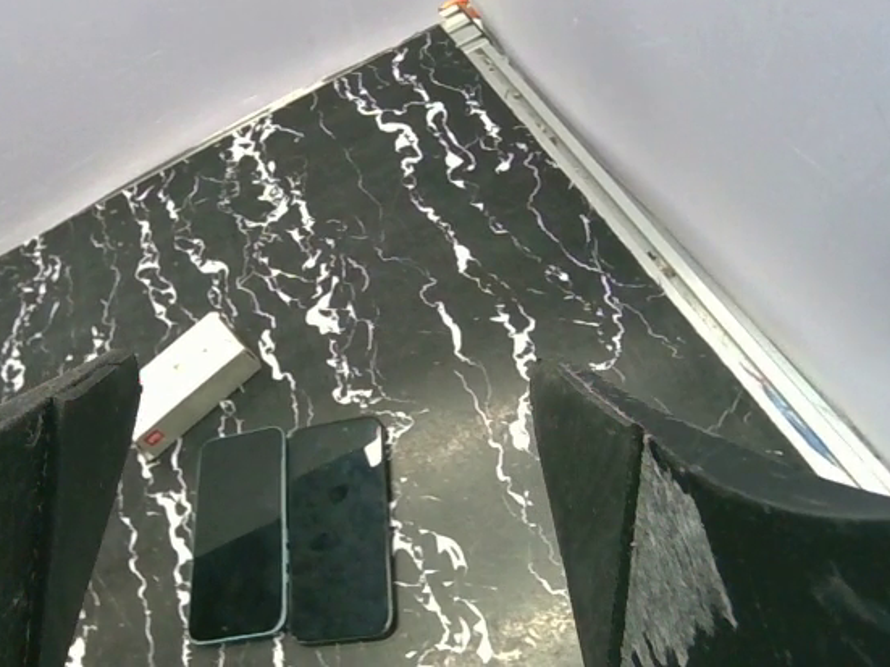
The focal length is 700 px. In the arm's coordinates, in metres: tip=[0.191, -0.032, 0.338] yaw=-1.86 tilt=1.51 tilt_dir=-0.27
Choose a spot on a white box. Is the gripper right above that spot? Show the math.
White box: at (189, 377)
Spot straight below the gripper: (539, 638)
Error right in the image ≈ -0.238 m
Error up in the image ≈ 0.196 m
Image right, in the arm's axes = (cos(yaw), sin(yaw)) = (cos(-1.86), sin(-1.86)) = (-0.285, -0.958)
Image up, in the arm's axes = (-sin(yaw), cos(yaw)) = (0.958, -0.285)
Move = error right × image right + error up × image up = -0.238 × (-0.285, -0.958) + 0.196 × (0.958, -0.285) = (0.256, 0.172) m
New position = tip + move = (0.191, -0.032) + (0.256, 0.172) = (0.447, 0.140) m
Length of the move = √(0.256² + 0.172²) = 0.308 m
Lined up (within 0.02 m)? 0.308 ≥ 0.02, so no
